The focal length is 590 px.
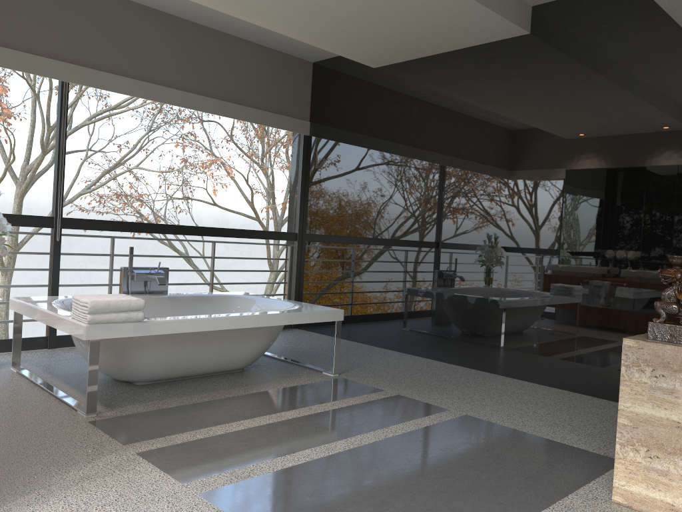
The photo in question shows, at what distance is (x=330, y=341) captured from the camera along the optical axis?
237 inches

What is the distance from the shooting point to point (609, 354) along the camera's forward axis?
425cm

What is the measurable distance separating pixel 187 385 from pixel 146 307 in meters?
0.90

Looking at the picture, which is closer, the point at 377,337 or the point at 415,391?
the point at 415,391

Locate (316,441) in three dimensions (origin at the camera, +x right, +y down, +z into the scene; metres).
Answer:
(-0.12, 0.98, 3.03)

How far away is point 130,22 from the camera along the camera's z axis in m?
5.14

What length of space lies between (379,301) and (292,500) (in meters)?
3.57

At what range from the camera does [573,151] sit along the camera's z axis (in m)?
4.48

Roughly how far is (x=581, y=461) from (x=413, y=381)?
1.63 metres

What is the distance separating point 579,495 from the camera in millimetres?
2548

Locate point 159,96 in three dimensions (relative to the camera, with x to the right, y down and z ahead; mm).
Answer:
(-1646, -1393, 5355)

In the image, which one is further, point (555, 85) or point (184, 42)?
point (184, 42)

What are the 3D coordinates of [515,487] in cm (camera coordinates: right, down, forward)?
(77, 104, 259)

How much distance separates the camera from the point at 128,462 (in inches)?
103

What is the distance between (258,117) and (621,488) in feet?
15.8

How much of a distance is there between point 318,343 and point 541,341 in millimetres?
2193

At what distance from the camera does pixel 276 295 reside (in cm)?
1050

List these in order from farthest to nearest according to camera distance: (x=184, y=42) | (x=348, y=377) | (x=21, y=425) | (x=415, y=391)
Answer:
(x=184, y=42), (x=348, y=377), (x=415, y=391), (x=21, y=425)

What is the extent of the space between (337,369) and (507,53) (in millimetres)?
2929

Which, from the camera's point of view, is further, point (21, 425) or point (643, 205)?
point (643, 205)

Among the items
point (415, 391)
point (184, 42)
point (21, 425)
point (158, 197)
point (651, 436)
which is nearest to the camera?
point (651, 436)

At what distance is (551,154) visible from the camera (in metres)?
4.60

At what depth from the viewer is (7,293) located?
52.7 feet
